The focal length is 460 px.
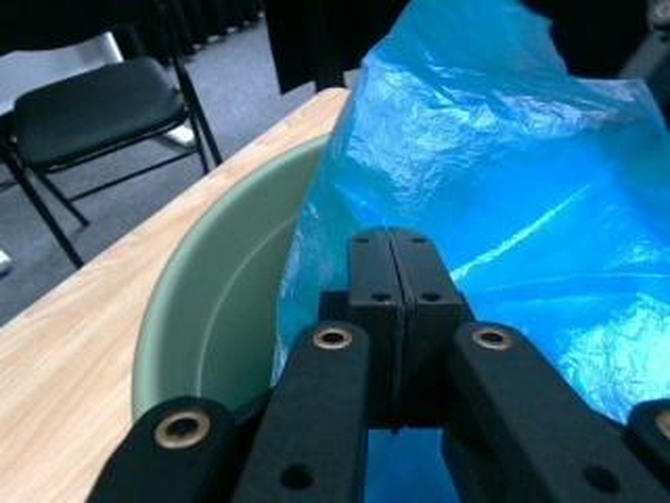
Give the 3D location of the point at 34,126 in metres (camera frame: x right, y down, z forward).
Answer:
(-0.678, -0.282, 1.032)

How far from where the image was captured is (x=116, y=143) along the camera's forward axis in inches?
39.46

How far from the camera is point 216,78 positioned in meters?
2.053

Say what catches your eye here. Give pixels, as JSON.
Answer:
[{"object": "bag", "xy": [528, 210]}]

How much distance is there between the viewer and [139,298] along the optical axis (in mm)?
424

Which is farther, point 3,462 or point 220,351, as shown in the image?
point 3,462

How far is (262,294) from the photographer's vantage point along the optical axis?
0.696 ft

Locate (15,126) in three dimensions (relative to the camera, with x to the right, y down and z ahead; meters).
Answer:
(-0.732, -0.286, 1.049)

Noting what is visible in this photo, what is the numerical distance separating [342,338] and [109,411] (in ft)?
1.127

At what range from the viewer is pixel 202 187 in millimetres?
532

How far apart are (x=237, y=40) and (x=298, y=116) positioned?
1.961 metres

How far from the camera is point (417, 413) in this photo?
83 mm

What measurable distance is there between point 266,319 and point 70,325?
11.35 inches

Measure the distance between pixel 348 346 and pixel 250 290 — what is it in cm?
14.1

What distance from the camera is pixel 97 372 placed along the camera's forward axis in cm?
37.5

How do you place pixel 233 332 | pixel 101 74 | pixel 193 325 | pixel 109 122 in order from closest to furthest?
pixel 193 325 < pixel 233 332 < pixel 109 122 < pixel 101 74

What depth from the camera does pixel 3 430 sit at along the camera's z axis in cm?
34.8
